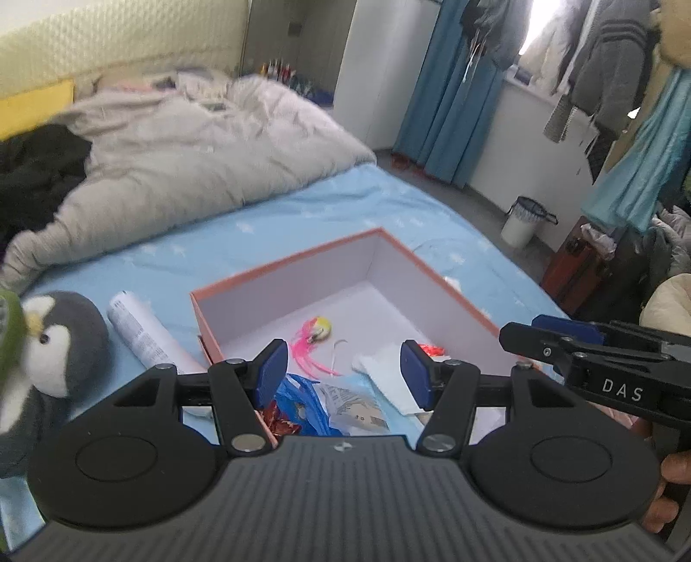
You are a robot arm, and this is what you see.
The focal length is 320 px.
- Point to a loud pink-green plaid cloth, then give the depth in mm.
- This image doesn't seem to have a loud pink-green plaid cloth in it.
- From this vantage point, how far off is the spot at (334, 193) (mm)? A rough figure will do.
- Close to 751 mm.
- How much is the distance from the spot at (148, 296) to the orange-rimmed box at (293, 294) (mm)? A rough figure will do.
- The distance is about 237 mm.
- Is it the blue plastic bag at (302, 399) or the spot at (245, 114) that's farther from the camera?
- the spot at (245, 114)
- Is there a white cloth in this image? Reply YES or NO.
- YES.
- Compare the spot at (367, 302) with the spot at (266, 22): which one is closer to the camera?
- I'd say the spot at (367, 302).
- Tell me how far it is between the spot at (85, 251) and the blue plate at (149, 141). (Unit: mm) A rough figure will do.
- I can't see the blue plate here.
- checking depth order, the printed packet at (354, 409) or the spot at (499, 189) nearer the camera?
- It looks like the printed packet at (354, 409) is nearer.
